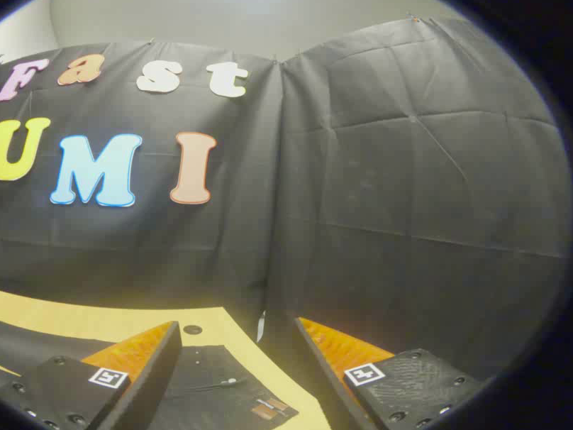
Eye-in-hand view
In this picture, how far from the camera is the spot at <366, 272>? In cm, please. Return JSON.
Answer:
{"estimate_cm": 68.0}
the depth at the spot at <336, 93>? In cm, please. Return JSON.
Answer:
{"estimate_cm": 81.2}
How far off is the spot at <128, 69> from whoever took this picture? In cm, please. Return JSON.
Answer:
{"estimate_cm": 61.3}
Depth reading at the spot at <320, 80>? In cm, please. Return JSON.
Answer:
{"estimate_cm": 87.3}
